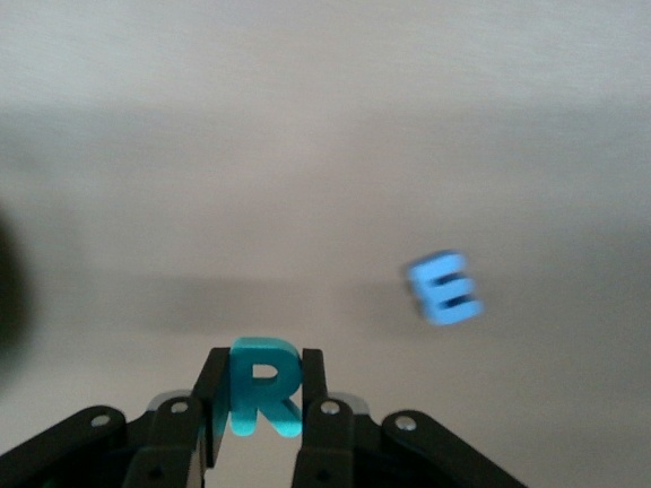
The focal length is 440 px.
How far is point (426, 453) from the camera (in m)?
0.098
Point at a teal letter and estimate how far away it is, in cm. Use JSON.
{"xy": [257, 390], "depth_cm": 14.6}
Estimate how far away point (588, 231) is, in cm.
21.5
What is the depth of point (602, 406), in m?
0.242
